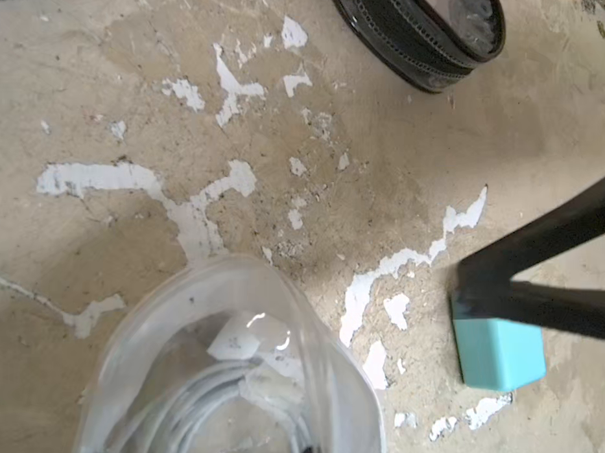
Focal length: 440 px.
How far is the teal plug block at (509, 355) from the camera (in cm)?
21.7
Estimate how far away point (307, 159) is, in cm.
19.0
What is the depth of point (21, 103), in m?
0.131
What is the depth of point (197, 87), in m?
0.166
